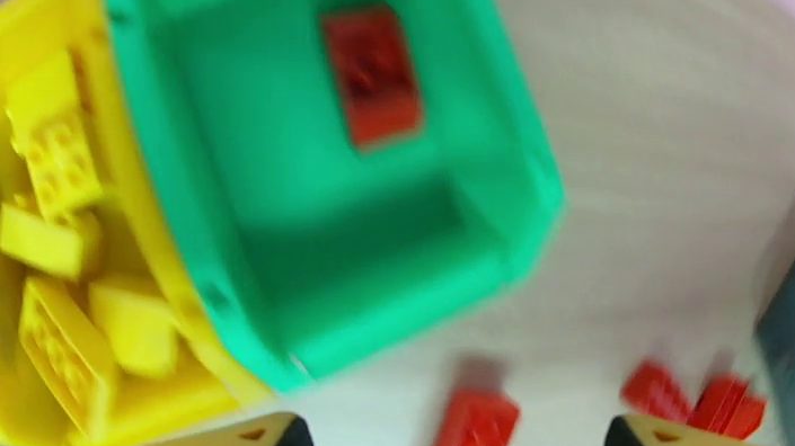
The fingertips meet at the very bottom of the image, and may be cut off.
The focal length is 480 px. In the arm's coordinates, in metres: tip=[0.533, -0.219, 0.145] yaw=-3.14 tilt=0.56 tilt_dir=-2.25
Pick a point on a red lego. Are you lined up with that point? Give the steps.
Red lego: pixel (480, 420)
Going straight down, the gripper lands at: (371, 324)
Offset right in the picture ≈ 0.058 m
Offset up in the picture ≈ -0.064 m
Picture right, in the arm's axes = (cos(yaw), sin(yaw)) = (cos(-3.14), sin(-3.14)) = (-1.000, -0.002)
Picture up, in the arm's axes = (-sin(yaw), cos(yaw)) = (0.002, -1.000)
Move = offset right · picture right + offset up · picture up = 0.058 · (-1.000, -0.002) + (-0.064) · (0.002, -1.000) = (-0.058, 0.064) m
New position = tip + move = (0.533, -0.219) + (-0.058, 0.064) = (0.475, -0.155) m
Distance to move = √((-0.058)² + 0.064²) = 0.086 m
Lined up (within 0.02 m)? 0.086 ≥ 0.02, so no
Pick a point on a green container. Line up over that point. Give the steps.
Green container: pixel (324, 251)
Going straight down, the gripper lands at: (371, 324)
Offset right in the picture ≈ -0.012 m
Offset up in the picture ≈ 0.022 m
Picture right, in the arm's axes = (cos(yaw), sin(yaw)) = (cos(-3.14), sin(-3.14)) = (-1.000, -0.002)
Picture up, in the arm's axes = (-sin(yaw), cos(yaw)) = (0.002, -1.000)
Move = offset right · picture right + offset up · picture up = -0.012 · (-1.000, -0.002) + 0.022 · (0.002, -1.000) = (0.012, -0.022) m
New position = tip + move = (0.533, -0.219) + (0.012, -0.022) = (0.545, -0.241) m
Distance to move = √(0.012² + (-0.022)²) = 0.025 m
Lined up to begin with (within 0.02 m)? 0.025 ≥ 0.02, so no
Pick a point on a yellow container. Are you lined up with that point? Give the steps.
Yellow container: pixel (114, 360)
Going straight down, the gripper lands at: (371, 324)
Offset right in the picture ≈ -0.105 m
Offset up in the picture ≈ -0.014 m
Picture right, in the arm's axes = (cos(yaw), sin(yaw)) = (cos(-3.14), sin(-3.14)) = (-1.000, -0.002)
Picture up, in the arm's axes = (-sin(yaw), cos(yaw)) = (0.002, -1.000)
Move = offset right · picture right + offset up · picture up = -0.105 · (-1.000, -0.002) + (-0.014) · (0.002, -1.000) = (0.105, 0.014) m
New position = tip + move = (0.533, -0.219) + (0.105, 0.014) = (0.638, -0.205) m
Distance to move = √(0.105² + 0.014²) = 0.106 m
Lined up (within 0.02 m)? 0.106 ≥ 0.02, so no
